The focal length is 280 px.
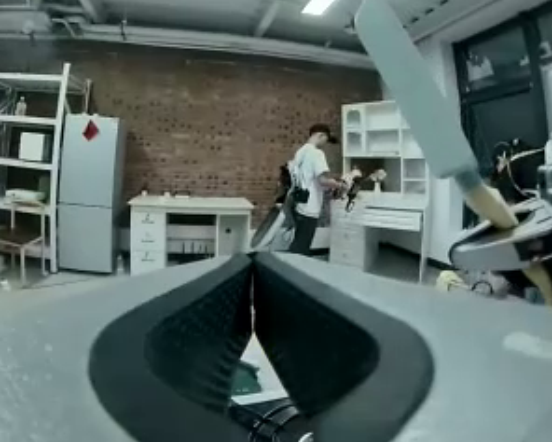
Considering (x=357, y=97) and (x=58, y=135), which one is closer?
(x=58, y=135)

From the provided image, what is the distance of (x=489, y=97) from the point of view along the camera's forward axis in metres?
2.530

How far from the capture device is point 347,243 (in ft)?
10.762

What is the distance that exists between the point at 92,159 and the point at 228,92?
176.0 centimetres

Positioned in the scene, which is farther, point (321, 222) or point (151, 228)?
point (321, 222)

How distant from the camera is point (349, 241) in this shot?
3.253m

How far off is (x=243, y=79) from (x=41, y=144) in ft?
7.849

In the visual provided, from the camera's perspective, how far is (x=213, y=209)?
2.836 m

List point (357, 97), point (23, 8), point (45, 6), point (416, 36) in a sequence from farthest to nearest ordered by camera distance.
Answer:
point (357, 97) > point (416, 36) > point (45, 6) > point (23, 8)

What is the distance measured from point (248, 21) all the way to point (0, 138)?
340.3 centimetres

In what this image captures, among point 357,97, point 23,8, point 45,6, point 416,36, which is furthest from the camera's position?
point 357,97

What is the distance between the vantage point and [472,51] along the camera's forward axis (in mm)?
2533

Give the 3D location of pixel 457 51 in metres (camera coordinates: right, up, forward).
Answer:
(2.258, 1.838, 2.652)

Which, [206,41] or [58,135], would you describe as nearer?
[58,135]

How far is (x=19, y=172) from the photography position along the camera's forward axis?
8.493 ft

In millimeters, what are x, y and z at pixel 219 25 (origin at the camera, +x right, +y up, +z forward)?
(-711, 2389, 2871)

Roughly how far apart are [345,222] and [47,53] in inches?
162.43

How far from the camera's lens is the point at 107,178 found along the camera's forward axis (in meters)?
2.435

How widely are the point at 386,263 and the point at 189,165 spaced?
2.643 m

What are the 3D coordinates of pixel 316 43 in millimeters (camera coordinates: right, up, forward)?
(620, 2463, 3447)

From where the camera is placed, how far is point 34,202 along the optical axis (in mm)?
2251

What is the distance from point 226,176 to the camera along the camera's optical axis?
3383 millimetres

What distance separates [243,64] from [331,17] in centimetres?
124.7
